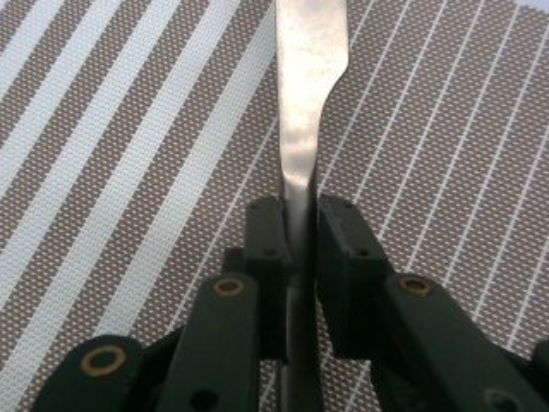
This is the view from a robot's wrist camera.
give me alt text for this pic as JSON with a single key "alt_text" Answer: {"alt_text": "Black gripper fingers around a metal table knife over a brown and white striped woven surface"}
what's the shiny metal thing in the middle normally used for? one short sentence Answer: It's normally used for cutting or spreading food.
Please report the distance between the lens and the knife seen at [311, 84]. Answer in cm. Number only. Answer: 9.8
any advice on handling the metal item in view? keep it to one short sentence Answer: Hold it firmly by the handle so it doesn't twist, and keep the blade edge away from people.
